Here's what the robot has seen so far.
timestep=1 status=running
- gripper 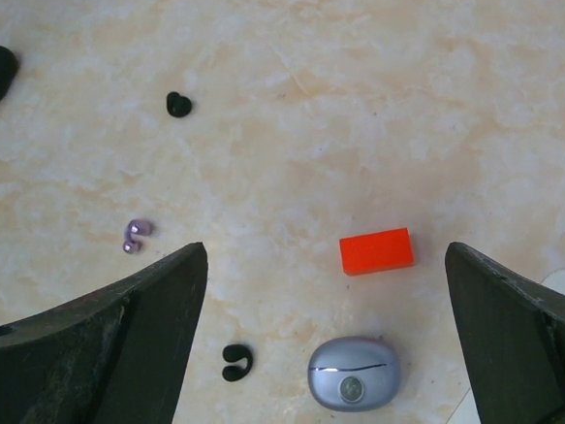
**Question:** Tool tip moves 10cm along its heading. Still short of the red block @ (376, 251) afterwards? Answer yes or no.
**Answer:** no

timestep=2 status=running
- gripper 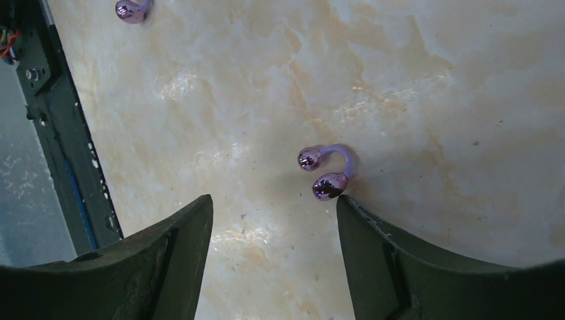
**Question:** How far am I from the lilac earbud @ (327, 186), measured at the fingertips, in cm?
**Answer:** The distance from the fingertips to the lilac earbud @ (327, 186) is 2.8cm.

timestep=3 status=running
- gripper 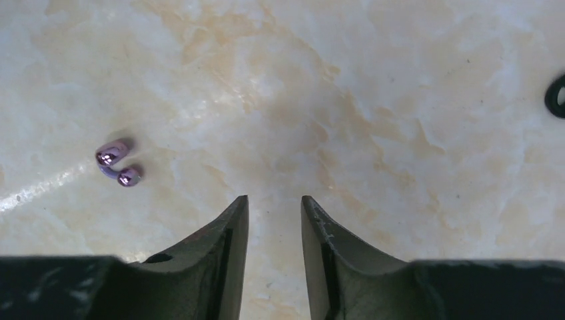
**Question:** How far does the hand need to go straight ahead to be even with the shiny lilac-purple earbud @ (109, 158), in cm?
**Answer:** The remaining forward travel before the fingers are even with the shiny lilac-purple earbud @ (109, 158) is 2.9cm.

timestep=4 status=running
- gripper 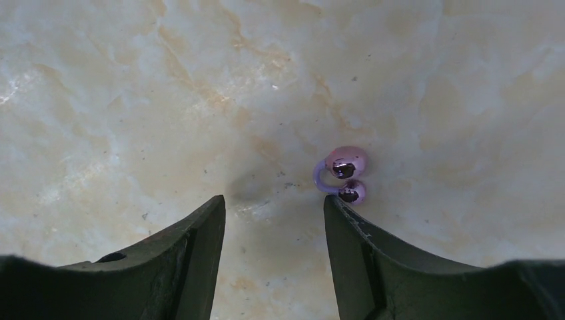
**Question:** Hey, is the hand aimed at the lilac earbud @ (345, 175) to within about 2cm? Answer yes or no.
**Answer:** no

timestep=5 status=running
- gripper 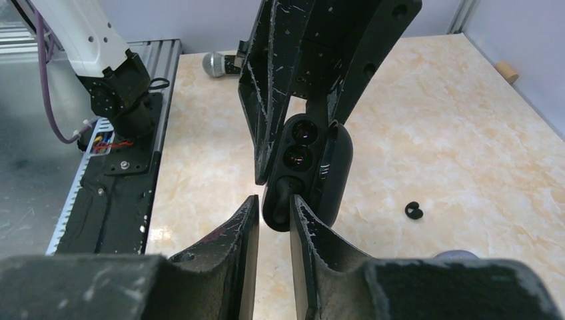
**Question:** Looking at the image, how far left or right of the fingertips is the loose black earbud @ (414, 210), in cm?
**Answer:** For the fingers to line up with the loose black earbud @ (414, 210), the hand should shift 19.4cm to the right.

